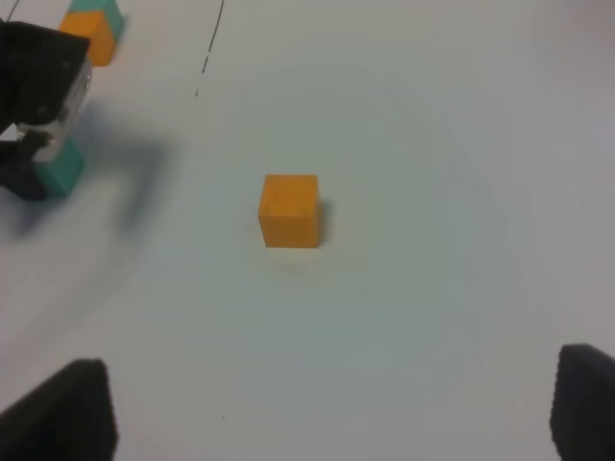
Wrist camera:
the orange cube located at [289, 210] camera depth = 16.1 inches
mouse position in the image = not in frame
